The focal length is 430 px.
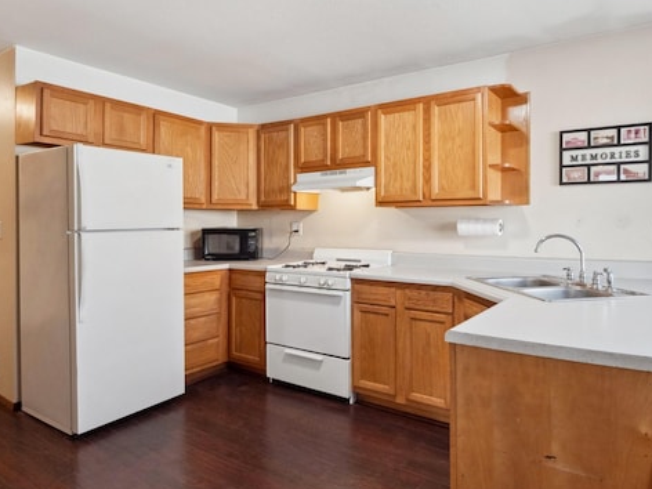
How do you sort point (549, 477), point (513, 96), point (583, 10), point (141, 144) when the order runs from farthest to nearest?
point (141, 144) > point (513, 96) > point (583, 10) > point (549, 477)

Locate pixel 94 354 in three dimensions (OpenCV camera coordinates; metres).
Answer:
(-1.32, 0.62, 2.62)

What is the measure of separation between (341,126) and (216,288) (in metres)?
1.61

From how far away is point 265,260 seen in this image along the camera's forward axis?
3.97 meters

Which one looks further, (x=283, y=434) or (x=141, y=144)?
(x=141, y=144)

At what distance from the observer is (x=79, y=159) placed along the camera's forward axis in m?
2.51

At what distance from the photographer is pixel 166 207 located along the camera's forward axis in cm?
295

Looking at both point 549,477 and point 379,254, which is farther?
point 379,254

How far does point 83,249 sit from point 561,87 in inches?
119

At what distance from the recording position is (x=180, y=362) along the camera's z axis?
3091 millimetres

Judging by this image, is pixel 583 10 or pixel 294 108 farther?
pixel 294 108

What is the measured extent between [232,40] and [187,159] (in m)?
1.23

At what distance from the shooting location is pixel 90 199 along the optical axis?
8.39 feet

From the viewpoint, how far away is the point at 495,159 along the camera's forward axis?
2742 mm

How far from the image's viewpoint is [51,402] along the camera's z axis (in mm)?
2705

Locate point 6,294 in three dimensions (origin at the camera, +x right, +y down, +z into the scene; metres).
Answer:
(-2.09, 0.33, 3.04)

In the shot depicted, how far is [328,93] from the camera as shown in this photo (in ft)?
12.2

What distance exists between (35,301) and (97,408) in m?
0.77

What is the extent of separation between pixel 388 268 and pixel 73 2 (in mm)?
2375

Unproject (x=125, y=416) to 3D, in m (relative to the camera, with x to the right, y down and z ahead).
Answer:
(-1.21, 1.04, 2.77)

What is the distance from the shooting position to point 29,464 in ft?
7.59

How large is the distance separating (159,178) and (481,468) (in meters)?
2.50

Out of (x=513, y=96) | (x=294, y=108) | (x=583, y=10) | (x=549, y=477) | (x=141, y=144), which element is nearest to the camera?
(x=549, y=477)
